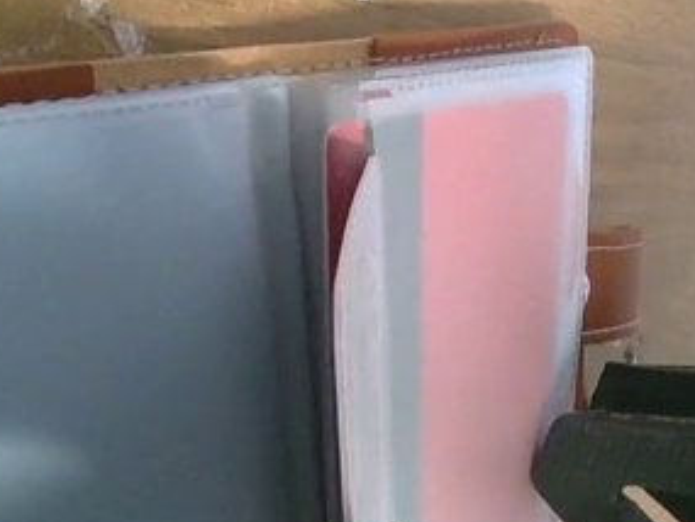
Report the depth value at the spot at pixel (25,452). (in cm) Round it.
9 cm
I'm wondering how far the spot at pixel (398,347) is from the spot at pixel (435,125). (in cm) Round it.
3 cm
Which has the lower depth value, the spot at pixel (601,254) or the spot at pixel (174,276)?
the spot at pixel (174,276)
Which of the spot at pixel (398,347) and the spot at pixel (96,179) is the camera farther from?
the spot at pixel (398,347)
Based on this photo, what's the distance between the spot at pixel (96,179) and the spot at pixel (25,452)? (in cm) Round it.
3 cm
